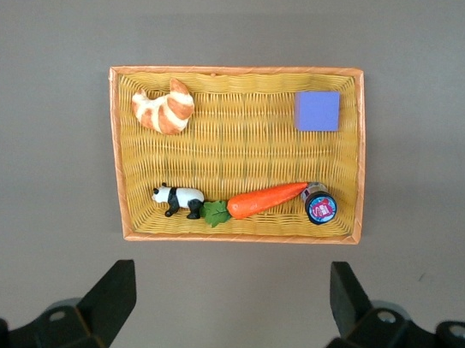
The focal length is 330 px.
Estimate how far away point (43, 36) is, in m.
0.567
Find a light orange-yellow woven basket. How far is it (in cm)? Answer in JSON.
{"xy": [240, 144], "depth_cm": 58.6}
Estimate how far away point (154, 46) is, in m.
0.567
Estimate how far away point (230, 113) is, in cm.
57.9
